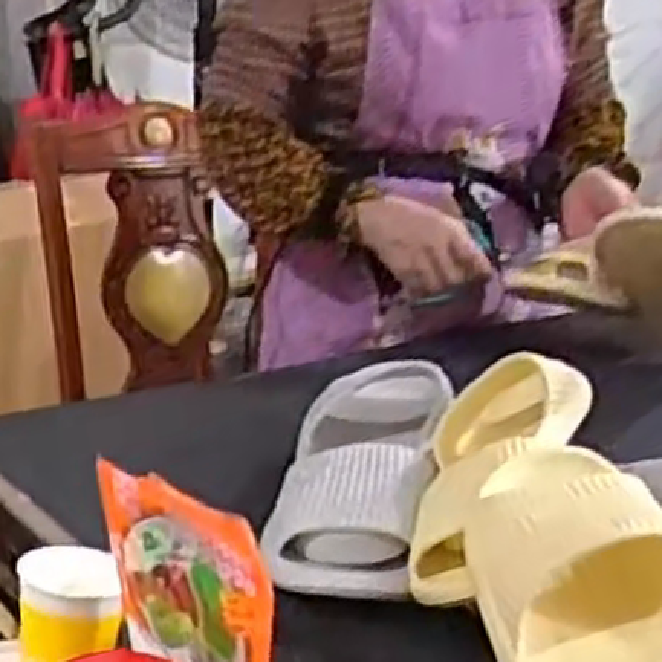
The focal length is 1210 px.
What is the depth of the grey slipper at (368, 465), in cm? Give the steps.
Edge pixels: (380, 362), (327, 597)
Physical size across the view: about 17.4 cm
Apparent size = sqrt((380 - 327)^2 + (597 - 362)^2) = 241 px
Distance = focal length * physical size / apparent size = 1210 * 17.4 / 241 = 87.4 cm
